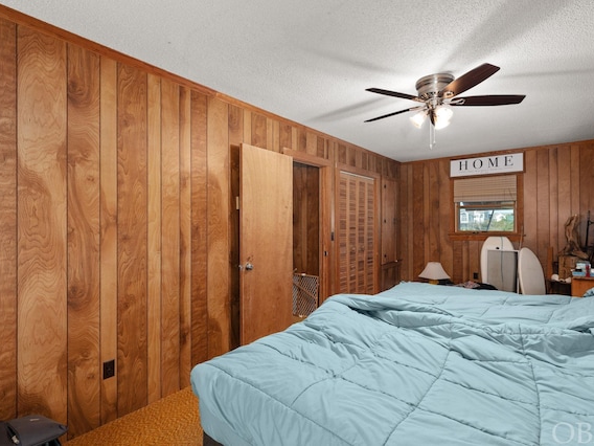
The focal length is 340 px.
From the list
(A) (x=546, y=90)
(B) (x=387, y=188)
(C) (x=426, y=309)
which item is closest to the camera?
(C) (x=426, y=309)

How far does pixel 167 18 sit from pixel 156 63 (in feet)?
1.93

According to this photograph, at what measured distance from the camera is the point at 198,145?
2.70m

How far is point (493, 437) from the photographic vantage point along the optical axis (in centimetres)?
99

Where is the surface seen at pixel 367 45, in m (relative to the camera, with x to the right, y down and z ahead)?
(0.43, -1.07, 2.01)

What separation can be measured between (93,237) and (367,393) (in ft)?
6.03

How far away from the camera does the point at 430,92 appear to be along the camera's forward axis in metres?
2.38

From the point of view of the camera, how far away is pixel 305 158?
3.73m

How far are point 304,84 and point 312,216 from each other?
2095 millimetres

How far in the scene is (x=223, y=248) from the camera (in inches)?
113

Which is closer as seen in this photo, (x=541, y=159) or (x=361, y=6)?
(x=361, y=6)

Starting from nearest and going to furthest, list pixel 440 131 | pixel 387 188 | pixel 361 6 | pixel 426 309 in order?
pixel 361 6
pixel 426 309
pixel 440 131
pixel 387 188

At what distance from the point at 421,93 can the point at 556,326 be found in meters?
1.70

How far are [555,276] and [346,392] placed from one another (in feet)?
13.3

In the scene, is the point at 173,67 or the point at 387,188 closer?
the point at 173,67

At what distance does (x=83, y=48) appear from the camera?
2065 mm

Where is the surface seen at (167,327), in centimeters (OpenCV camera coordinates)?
(-95, 77, 250)

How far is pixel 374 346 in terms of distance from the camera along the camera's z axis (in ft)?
5.66

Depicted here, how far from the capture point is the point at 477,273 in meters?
4.94

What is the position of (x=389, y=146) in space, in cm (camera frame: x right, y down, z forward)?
(126, -104, 452)

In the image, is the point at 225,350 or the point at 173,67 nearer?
the point at 173,67

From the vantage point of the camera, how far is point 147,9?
173 centimetres

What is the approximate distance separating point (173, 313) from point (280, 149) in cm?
187
